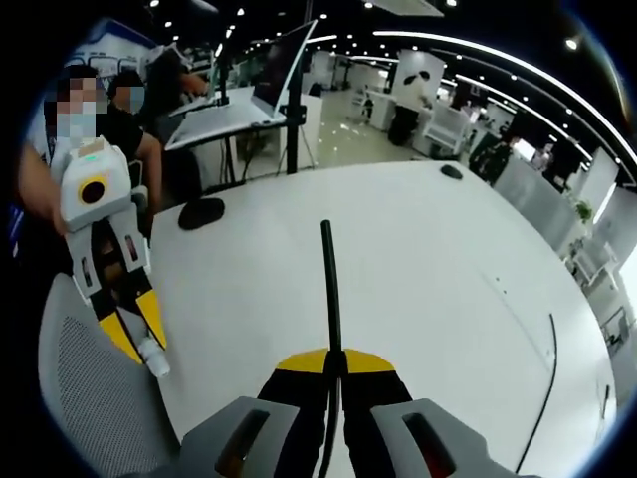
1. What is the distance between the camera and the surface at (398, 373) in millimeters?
221 millimetres
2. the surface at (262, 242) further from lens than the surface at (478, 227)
nope
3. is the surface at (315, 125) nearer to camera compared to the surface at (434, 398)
nope
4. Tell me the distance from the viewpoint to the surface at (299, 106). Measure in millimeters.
477 millimetres
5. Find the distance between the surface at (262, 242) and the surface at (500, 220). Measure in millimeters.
729 millimetres
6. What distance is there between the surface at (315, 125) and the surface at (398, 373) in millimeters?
2056 millimetres
